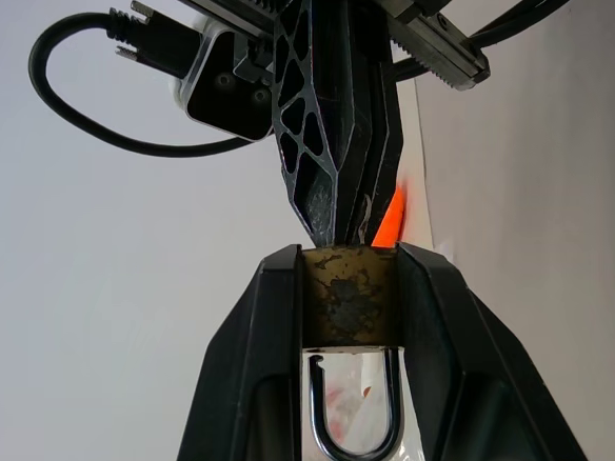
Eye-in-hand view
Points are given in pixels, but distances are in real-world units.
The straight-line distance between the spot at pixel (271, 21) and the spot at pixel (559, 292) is 16.7 centimeters.
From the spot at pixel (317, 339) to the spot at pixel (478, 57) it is 10.3 centimeters.
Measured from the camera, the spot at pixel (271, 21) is 12.1 centimeters away.
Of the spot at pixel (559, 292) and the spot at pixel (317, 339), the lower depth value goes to the spot at pixel (317, 339).
